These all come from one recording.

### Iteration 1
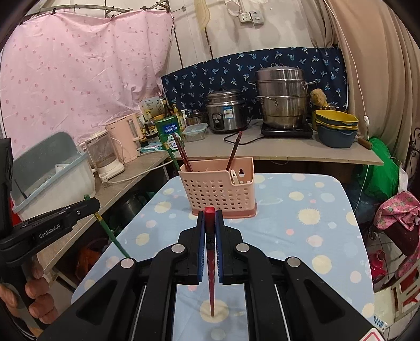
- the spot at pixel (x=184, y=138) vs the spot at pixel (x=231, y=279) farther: the spot at pixel (x=184, y=138)
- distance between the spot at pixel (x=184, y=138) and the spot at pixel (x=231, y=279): 102.7 cm
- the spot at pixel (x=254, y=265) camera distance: 6.2 cm

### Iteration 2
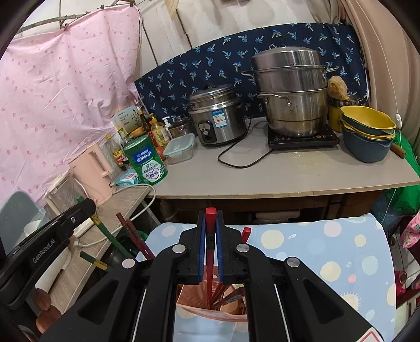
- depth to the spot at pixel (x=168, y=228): 48.7 cm
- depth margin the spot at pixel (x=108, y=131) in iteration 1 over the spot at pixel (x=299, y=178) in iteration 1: 19.2 cm
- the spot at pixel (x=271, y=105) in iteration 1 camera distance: 74.2 cm
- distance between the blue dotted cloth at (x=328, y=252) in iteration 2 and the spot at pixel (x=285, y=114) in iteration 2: 44.1 cm
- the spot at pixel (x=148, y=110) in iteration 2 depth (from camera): 108.3 cm
